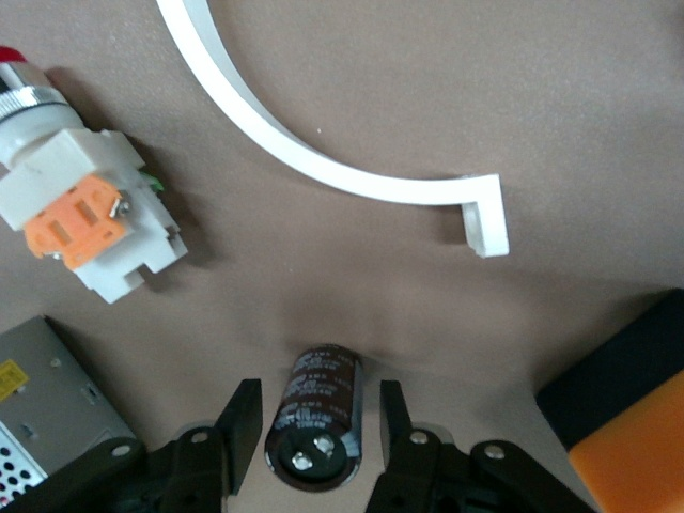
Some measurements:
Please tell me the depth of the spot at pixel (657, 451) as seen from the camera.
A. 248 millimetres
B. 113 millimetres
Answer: B
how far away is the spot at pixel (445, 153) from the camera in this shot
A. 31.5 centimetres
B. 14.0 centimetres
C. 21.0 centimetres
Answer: B
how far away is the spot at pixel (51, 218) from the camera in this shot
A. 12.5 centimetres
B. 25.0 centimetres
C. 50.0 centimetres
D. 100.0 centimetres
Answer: A
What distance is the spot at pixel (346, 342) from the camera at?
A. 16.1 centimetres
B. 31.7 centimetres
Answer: A
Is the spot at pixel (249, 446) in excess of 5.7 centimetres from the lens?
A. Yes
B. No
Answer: A
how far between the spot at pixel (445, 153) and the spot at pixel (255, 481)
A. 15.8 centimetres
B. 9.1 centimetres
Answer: A
